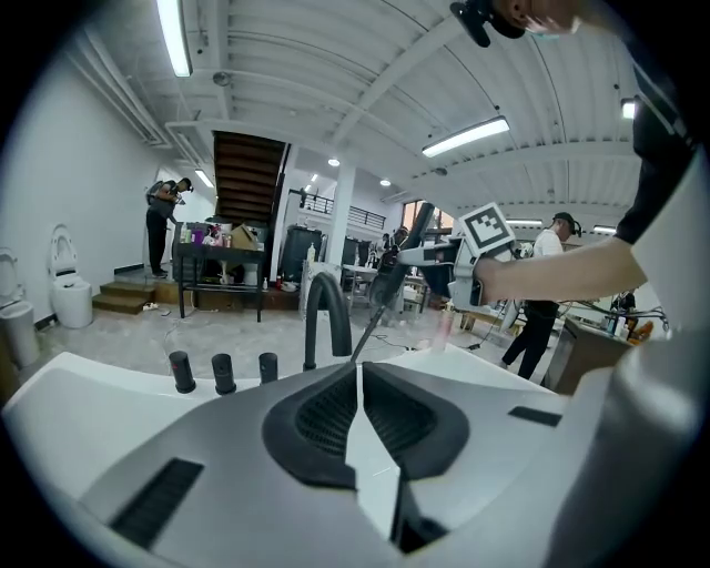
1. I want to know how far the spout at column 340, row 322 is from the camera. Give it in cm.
19.2 cm.
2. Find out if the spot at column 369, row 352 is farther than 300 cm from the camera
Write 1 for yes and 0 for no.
0
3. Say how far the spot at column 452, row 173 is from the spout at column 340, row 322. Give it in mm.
3368 mm.
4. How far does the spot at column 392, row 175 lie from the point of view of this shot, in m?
2.880 m.
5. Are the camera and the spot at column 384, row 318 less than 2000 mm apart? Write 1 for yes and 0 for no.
0
